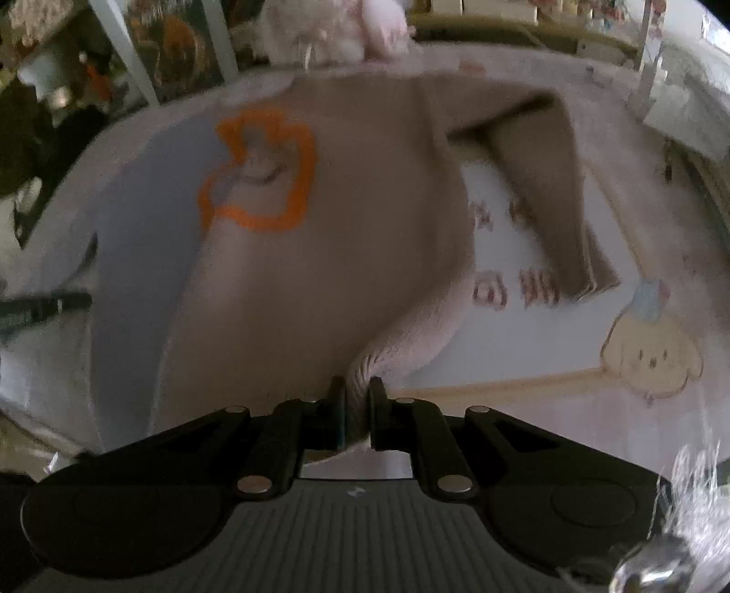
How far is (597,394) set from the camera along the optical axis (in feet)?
0.532

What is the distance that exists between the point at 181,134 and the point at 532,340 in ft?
1.290

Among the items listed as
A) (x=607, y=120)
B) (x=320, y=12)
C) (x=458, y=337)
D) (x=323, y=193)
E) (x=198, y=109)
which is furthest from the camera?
(x=198, y=109)

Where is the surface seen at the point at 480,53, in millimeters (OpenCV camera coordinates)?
(188, -370, 376)

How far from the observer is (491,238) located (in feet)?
0.738

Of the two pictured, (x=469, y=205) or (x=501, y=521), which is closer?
(x=501, y=521)

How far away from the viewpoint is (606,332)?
0.582 feet

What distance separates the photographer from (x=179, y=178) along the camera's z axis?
0.285 meters

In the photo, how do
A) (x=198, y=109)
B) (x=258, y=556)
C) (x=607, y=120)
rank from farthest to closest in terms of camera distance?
1. (x=198, y=109)
2. (x=607, y=120)
3. (x=258, y=556)

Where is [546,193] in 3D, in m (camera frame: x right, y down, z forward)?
(0.141, -0.081, 0.211)

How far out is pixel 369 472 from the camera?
155 millimetres

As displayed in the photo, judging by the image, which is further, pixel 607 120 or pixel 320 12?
pixel 320 12

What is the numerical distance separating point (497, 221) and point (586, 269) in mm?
76

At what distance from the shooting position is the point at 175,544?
0.121ft

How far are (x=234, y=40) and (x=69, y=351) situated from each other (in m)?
0.543

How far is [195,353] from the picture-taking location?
171mm

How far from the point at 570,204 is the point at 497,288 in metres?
0.083

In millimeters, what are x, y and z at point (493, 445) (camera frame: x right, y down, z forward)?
(31, 31, 66)

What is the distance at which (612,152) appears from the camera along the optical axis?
0.248m

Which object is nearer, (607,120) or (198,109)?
(607,120)

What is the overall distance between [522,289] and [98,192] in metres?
0.544

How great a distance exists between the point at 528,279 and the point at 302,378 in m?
0.157

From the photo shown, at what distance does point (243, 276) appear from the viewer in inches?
7.57
